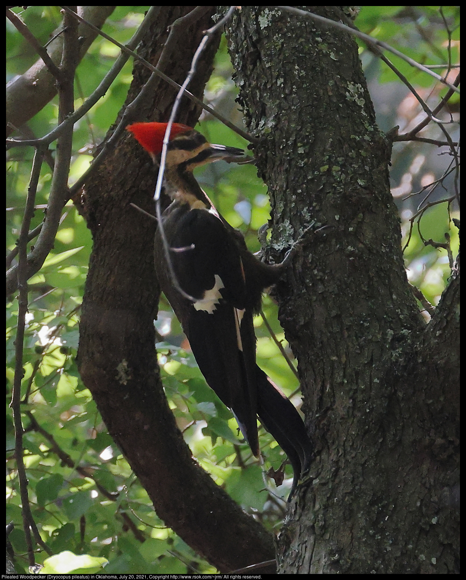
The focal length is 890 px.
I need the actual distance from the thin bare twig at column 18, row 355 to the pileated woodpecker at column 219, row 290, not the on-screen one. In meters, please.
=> Approximately 0.240 m
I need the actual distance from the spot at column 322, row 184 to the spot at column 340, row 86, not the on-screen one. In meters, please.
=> Approximately 0.107 m
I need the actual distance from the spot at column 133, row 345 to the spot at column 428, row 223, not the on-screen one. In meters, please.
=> Approximately 0.387 m
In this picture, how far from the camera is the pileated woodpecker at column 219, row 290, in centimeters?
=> Approximately 95.9 cm
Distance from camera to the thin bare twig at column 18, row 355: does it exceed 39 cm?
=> Yes
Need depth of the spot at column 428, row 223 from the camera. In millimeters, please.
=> Approximately 1091 mm
